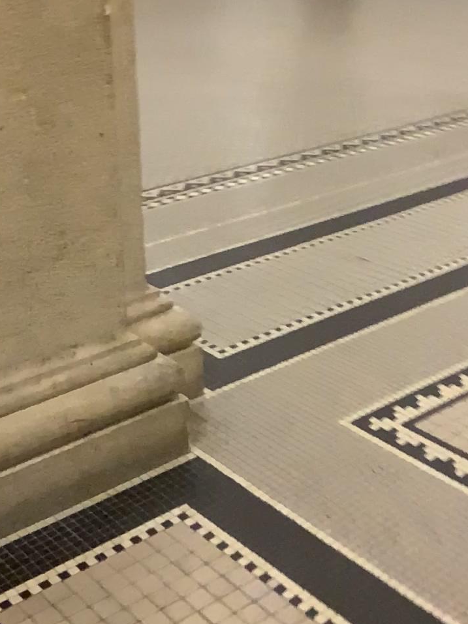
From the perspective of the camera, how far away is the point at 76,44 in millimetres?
1862

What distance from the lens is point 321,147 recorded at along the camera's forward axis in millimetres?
4437

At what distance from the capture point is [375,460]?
224 centimetres

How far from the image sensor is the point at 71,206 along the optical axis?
1971 mm

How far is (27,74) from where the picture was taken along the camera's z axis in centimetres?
182

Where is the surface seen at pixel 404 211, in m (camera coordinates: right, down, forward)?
(0.61, -0.36, 3.73)

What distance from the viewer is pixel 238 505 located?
2.10 metres

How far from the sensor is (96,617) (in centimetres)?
179

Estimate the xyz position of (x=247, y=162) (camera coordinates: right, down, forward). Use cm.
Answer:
(6, -61, 423)

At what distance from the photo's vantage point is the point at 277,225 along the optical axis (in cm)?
357

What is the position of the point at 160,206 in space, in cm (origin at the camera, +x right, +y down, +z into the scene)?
(-27, -38, 373)

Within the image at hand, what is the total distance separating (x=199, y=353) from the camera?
264 cm

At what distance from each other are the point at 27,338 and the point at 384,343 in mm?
1105
